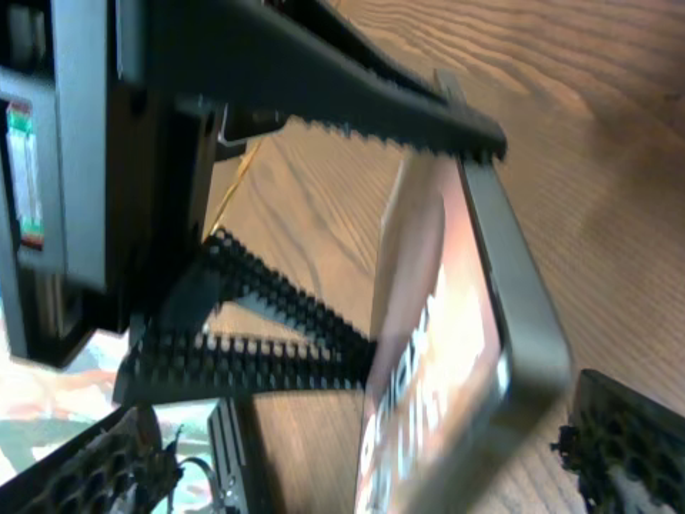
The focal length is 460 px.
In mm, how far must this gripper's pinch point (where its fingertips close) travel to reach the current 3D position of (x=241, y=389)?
46

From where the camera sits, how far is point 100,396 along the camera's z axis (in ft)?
3.03

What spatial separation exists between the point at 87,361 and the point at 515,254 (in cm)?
96.5

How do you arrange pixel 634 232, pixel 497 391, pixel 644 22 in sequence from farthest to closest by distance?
pixel 644 22 → pixel 634 232 → pixel 497 391

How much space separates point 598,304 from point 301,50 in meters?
0.21

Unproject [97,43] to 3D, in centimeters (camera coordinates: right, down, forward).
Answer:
(-3.8, -3.3, 7.2)

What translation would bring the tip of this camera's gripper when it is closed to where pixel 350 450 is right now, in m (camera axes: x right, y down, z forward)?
(0.005, 0.110, 0.251)

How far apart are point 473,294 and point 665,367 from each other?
182mm

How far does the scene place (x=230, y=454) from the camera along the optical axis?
443mm

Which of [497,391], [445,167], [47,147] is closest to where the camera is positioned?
[497,391]

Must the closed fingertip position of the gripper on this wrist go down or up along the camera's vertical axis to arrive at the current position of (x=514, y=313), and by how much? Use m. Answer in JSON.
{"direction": "up", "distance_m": 0.027}

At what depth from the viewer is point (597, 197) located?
9.85 inches

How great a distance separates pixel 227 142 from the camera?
18.2 cm

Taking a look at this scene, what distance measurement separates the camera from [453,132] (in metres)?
0.10

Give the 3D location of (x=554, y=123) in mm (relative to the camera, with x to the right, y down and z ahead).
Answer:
(134, -84, 289)

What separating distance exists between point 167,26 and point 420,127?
1.99 inches

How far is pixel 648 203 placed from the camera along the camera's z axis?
22.8 centimetres

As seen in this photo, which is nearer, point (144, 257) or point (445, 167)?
point (445, 167)

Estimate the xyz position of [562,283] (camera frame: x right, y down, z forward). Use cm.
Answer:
(12.1, 1.4, 25.1)

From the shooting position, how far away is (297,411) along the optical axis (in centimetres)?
41.7

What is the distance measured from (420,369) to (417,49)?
43.1 centimetres

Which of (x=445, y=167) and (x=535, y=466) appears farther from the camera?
(x=535, y=466)

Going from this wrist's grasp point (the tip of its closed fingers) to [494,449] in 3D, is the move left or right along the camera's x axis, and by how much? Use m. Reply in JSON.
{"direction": "right", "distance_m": 0.019}

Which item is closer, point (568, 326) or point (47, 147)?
point (47, 147)

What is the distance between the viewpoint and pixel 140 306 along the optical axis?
0.459 ft

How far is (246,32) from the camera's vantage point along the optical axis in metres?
0.08

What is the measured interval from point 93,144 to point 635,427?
0.10 m
